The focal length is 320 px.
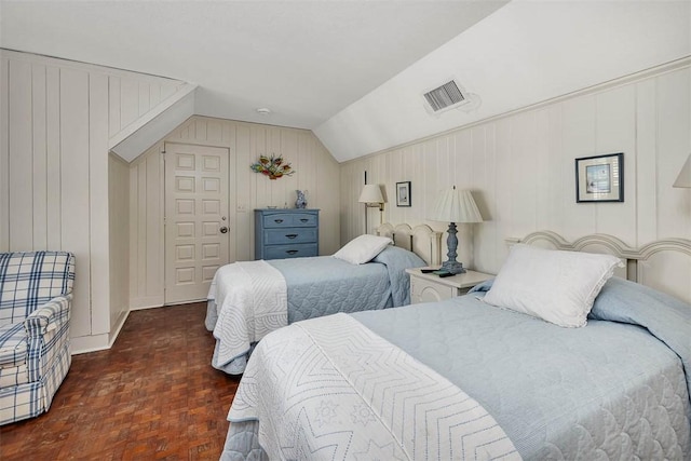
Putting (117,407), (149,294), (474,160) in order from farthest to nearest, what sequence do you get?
(149,294), (474,160), (117,407)

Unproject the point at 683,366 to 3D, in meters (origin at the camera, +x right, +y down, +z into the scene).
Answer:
(1.31, 0.53, 1.25)

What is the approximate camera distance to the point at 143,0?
6.19 feet

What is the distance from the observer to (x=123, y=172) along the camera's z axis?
11.8ft

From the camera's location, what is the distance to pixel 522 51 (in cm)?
209

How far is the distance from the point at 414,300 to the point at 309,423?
6.91ft

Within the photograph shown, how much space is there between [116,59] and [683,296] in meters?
4.12

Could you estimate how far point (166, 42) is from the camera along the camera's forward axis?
2355 mm

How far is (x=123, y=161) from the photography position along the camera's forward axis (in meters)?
3.51

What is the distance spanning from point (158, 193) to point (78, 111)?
5.01ft

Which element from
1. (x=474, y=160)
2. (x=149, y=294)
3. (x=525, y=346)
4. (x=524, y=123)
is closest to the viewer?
(x=525, y=346)

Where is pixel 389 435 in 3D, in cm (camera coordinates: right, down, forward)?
(11, 49, 77)

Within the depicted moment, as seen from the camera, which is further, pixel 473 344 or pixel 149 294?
pixel 149 294

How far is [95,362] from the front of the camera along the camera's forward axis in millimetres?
2625

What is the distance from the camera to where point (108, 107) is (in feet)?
9.17

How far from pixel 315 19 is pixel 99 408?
2.80 m

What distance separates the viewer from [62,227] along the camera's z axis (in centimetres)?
268

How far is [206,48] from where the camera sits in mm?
2430

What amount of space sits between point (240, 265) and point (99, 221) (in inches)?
48.6

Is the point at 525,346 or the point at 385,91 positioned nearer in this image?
the point at 525,346

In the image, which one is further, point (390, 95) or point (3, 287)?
point (390, 95)

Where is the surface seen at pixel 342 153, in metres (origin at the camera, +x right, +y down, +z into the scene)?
(-0.04, -1.16, 4.89)

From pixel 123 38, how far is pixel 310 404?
2.76m
